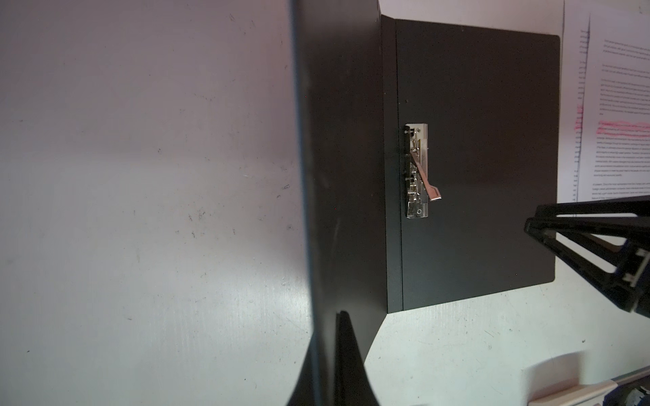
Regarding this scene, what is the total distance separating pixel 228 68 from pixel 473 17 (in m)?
0.284

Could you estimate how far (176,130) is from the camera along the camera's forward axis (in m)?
0.202

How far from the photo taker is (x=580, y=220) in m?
0.186

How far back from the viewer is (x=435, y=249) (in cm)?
27.5

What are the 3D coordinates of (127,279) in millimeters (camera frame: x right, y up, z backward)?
(-176, -66, -200)

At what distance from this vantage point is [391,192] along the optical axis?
0.839 ft

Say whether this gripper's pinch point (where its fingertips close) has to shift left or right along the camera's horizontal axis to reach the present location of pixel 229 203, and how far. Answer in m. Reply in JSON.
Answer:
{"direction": "left", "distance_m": 0.092}

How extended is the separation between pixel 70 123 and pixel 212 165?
0.108m

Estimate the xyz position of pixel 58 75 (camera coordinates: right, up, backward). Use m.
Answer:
(-0.212, 0.092, -0.179)

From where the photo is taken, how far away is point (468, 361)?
0.303m

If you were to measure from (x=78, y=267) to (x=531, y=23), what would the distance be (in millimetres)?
549

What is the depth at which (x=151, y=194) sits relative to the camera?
200mm

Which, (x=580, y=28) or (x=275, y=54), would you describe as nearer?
(x=275, y=54)

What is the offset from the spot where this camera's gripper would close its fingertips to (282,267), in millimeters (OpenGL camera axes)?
(-45, -14, -138)

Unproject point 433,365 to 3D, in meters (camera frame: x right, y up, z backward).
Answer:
(0.136, -0.198, -0.289)

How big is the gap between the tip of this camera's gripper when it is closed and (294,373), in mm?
197

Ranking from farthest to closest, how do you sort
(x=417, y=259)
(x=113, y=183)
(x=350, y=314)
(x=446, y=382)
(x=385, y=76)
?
(x=446, y=382)
(x=417, y=259)
(x=385, y=76)
(x=113, y=183)
(x=350, y=314)

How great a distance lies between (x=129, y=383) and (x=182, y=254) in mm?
118

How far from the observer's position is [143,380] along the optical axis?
20.8 cm

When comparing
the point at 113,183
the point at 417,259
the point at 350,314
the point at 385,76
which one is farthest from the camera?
the point at 417,259

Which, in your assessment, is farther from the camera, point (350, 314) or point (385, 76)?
point (385, 76)

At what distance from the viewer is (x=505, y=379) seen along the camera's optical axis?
0.321 meters

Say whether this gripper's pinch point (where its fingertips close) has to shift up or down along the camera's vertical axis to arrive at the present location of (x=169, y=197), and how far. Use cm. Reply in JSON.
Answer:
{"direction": "up", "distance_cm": 5.3}

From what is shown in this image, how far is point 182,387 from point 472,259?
34.7cm

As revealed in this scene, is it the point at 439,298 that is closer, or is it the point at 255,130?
the point at 255,130

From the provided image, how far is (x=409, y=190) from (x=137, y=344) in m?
0.301

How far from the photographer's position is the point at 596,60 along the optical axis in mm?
322
